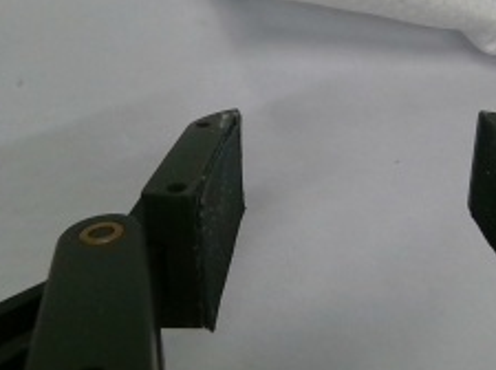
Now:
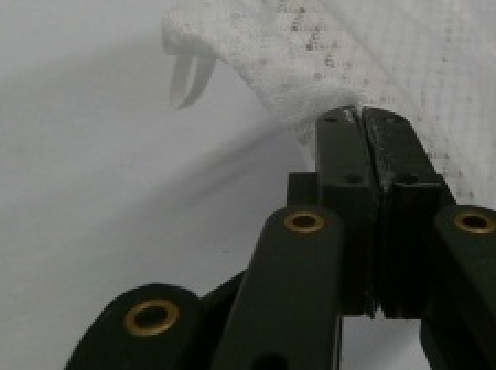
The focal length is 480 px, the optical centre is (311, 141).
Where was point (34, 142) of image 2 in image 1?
[215, 19]
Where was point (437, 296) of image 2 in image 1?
on the gripper
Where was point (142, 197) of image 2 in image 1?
[318, 95]
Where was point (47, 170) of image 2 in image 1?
[229, 51]
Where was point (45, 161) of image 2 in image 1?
[226, 42]
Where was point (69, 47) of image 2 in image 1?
out of view
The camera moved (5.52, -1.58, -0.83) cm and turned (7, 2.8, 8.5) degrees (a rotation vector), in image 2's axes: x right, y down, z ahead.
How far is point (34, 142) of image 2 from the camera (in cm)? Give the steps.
Same point in image 1: (215, 19)
Lens distortion: small
Corrected for the turn = (215, 19) rotated by (-7, -2.8, -8.5) degrees = (180, 96)
Disparity in x = 180 - 34 = 146 px
Pixels from centre = 180 - 311 = -131 px
Depth = (focal length * move right - pixels from centre * move ahead) / disparity = (480 * 5.52 - (-131) * (-0.83)) / 146 = (2649.6 - 108.73) / 146 = 2540.87 / 146 = 17.4 cm
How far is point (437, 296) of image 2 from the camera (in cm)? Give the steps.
Same point in image 1: it moves with the camera, so can't triangulate
Depth by eye ≈ 7.7 cm
